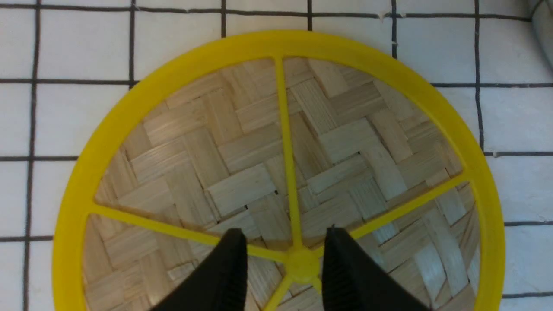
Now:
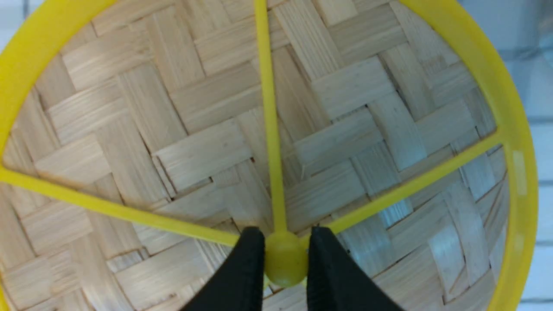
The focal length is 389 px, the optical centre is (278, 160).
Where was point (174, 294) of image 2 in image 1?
out of view
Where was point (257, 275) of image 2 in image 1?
on the gripper
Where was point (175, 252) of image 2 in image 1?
out of view
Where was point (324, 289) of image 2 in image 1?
on the gripper
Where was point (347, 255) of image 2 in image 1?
on the gripper
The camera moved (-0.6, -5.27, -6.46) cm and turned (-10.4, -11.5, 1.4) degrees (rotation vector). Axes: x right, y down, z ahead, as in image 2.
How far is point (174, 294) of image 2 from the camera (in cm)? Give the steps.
Match in image 1: out of view, so can't triangulate
Depth by eye: about 12.5 cm
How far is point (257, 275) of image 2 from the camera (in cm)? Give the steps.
Match in image 1: it moves with the camera, so can't triangulate
Depth by eye: about 9.2 cm
